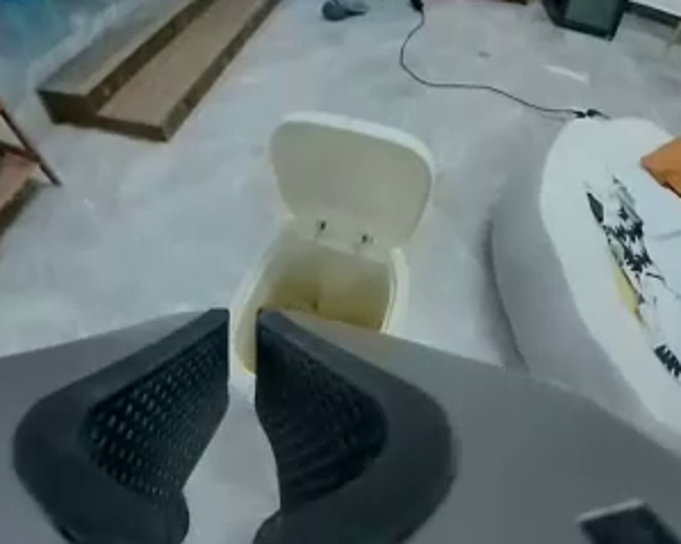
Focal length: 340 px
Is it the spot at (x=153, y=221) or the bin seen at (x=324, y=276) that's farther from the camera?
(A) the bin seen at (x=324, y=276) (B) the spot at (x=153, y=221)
B
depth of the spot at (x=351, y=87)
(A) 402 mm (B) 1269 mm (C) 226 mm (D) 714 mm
B
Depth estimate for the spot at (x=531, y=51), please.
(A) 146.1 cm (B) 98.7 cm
A
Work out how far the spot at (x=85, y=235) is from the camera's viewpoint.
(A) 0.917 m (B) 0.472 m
A
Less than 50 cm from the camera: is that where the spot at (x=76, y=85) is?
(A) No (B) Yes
A
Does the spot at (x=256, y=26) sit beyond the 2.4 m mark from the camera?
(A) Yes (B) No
B
